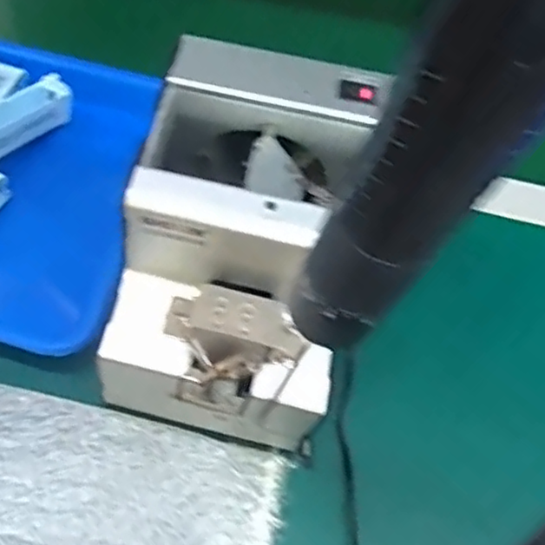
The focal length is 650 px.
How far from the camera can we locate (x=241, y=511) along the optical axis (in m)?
0.380

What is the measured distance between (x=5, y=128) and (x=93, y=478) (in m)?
0.251

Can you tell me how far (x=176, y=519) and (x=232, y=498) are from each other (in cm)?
3.5

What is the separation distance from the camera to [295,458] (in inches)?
16.09

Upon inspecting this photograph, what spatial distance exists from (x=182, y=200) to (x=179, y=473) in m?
0.173

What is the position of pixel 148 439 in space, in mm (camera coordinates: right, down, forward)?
(-78, 104, 392)

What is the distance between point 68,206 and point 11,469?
0.811ft

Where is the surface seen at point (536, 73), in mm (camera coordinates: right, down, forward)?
(50, -39, 140)

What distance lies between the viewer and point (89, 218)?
55.6 centimetres

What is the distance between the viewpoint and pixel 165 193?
0.314 metres

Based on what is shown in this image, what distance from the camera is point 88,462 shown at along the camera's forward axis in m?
0.376

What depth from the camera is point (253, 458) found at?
0.399 metres

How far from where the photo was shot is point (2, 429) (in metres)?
0.375

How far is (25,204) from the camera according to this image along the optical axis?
1.663 feet

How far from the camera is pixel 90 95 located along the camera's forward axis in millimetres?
510

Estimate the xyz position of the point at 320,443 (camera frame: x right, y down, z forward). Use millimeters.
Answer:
(27, 106, 411)

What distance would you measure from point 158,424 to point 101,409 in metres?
0.037
